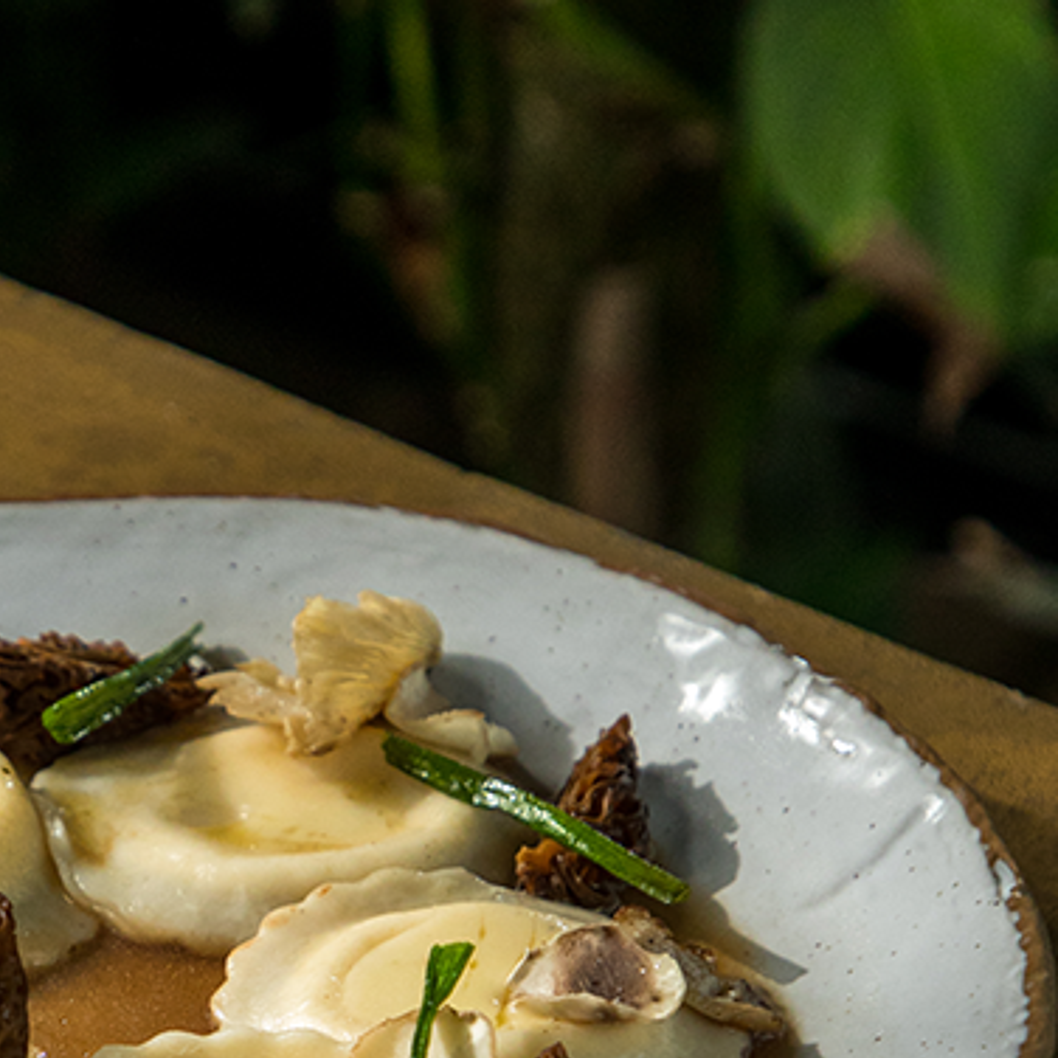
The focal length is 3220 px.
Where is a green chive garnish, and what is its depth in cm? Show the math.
Position in the image: (530, 814)
Edge pixels: (384, 741), (687, 893)
Apparent span = √((687 − 384)² + (893 − 741)²) = 339 px
Real span ≈ 4.8 cm
Distance from the camera = focal length × real span ÷ apparent span = 3220 × 4.8 ÷ 339 = 45.6 cm
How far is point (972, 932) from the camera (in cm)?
42.6
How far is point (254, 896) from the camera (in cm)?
44.8
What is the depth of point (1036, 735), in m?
0.52
